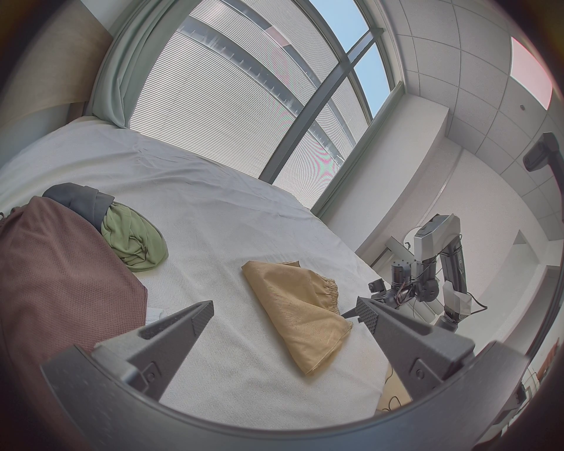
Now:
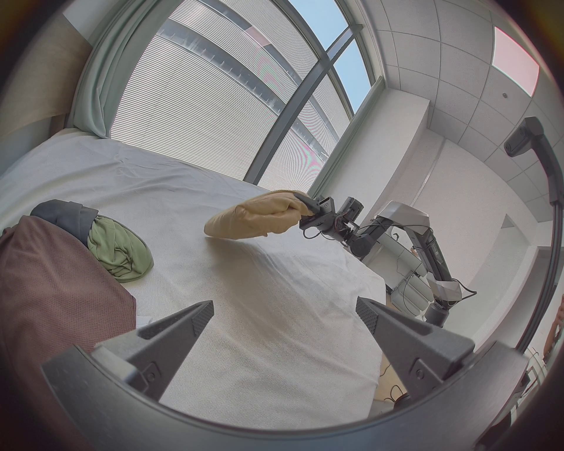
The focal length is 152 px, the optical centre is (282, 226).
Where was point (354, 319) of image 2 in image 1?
[363, 326]
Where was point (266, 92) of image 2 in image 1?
[284, 93]
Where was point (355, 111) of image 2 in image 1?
[374, 116]
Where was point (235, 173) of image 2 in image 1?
[250, 171]
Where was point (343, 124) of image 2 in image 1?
[361, 128]
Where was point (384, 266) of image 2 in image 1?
hidden
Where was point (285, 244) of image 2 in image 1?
[300, 245]
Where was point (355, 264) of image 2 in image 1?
[366, 270]
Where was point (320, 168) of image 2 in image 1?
[335, 171]
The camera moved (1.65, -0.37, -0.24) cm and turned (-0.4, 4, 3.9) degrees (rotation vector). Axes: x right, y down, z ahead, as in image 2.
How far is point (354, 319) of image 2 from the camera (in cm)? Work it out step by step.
Same point in image 1: (363, 326)
Lens distortion: too large to triangulate
Estimated depth ≈ 42.0 cm
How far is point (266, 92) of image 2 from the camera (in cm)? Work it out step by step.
Same point in image 1: (284, 93)
Lens distortion: too large to triangulate
Estimated depth ≈ 110.1 cm
